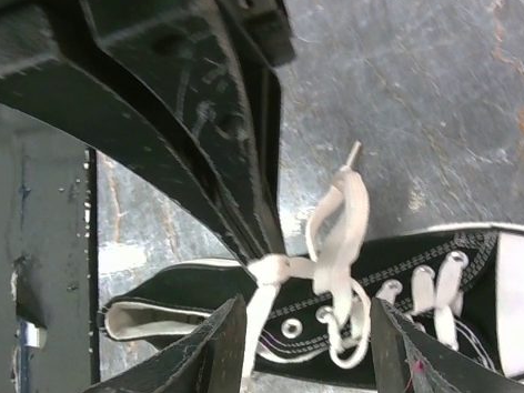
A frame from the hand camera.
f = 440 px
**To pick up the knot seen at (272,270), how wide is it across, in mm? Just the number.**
16

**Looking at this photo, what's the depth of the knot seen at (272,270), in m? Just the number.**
0.170

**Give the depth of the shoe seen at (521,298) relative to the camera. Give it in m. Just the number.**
0.197

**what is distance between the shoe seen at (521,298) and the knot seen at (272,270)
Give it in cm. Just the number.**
11.5

